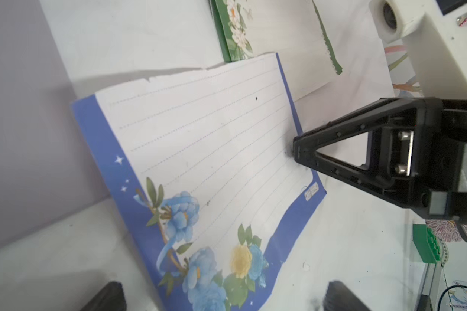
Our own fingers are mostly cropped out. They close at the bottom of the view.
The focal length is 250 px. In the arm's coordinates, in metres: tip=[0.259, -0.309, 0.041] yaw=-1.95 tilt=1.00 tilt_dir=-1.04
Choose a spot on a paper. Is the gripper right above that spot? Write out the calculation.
Paper: pixel (188, 136)
Spot straight below the gripper: (185, 285)
Offset right in the image: about -0.003 m
Offset up in the image: about 0.065 m
Image right, in the arm's axes = (cos(yaw), sin(yaw)) = (cos(-1.95), sin(-1.95)) = (-0.370, -0.929)
Image up, in the arm's axes = (-sin(yaw), cos(yaw)) = (0.929, -0.370)
Move = offset right * image right + offset up * image up = -0.003 * (-0.370, -0.929) + 0.065 * (0.929, -0.370) = (0.061, -0.021) m
New position = tip + move = (0.259, -0.309) + (0.061, -0.021) = (0.320, -0.330) m
Distance to move = sqrt(0.061^2 + (-0.021)^2) = 0.065 m
Lined up (within 0.02 m)? 0.065 >= 0.02, so no
